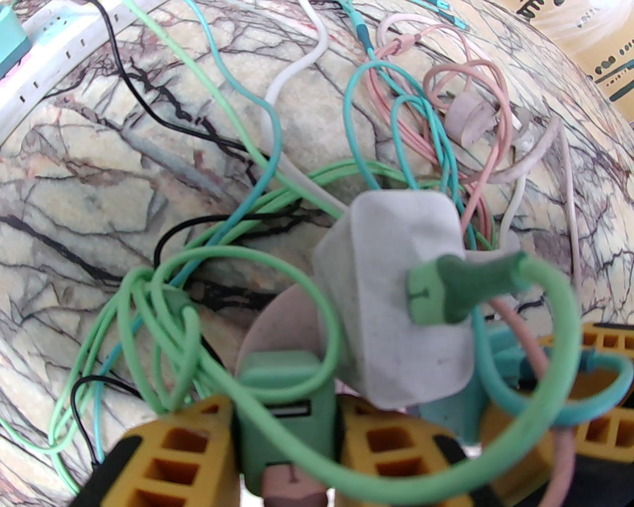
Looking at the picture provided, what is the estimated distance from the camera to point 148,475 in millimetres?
49

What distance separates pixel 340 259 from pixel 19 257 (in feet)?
0.568

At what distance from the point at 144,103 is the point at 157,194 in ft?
0.198

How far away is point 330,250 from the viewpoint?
0.304 feet

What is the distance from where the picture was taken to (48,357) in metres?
0.130

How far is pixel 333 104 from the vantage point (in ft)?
0.595

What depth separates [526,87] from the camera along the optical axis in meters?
0.226

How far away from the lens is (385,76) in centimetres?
18.5

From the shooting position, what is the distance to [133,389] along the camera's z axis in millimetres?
134

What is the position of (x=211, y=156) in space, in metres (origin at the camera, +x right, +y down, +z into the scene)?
(-0.040, -0.045, 0.164)

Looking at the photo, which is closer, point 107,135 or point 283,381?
point 283,381

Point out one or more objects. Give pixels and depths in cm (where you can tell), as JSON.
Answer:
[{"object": "white cube-shaped adapter", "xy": [396, 292], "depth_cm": 7.4}, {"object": "green cube-shaped plastic plug", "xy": [285, 435]}]

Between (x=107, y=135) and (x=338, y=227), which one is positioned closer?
(x=338, y=227)

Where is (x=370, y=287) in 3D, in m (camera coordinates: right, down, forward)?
(0.019, 0.010, 0.074)

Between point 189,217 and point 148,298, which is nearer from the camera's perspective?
point 148,298

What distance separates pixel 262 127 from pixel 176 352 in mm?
132

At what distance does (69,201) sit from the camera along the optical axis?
0.486 ft

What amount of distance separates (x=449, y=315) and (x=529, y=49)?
403 mm
